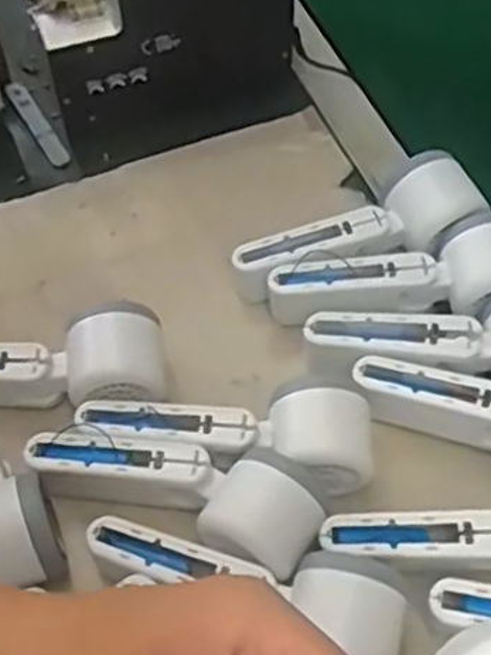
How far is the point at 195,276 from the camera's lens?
1.951ft

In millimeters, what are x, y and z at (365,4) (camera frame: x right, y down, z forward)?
(160, -429, 1186)

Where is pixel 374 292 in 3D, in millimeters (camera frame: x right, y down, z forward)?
(80, -21, 541)

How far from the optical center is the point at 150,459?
0.47 m

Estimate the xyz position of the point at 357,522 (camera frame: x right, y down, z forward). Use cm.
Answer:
(5.9, 10.4, 45.3)

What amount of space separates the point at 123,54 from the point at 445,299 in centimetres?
28.6

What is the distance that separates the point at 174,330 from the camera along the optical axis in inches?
22.89

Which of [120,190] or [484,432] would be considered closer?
[484,432]

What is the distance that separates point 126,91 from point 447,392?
1.092ft

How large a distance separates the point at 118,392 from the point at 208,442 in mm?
62

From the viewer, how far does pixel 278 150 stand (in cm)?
65.5

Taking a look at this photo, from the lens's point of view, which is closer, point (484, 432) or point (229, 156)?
point (484, 432)

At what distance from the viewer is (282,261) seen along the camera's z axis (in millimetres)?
552

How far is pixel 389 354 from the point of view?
51.5cm

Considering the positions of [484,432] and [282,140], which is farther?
[282,140]

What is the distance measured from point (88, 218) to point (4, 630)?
16.49 inches

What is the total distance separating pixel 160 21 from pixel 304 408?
30.2 centimetres

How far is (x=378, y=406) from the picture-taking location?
510 millimetres

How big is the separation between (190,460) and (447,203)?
23.9cm

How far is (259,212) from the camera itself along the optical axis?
2.034 feet

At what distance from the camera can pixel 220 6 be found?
0.62 m
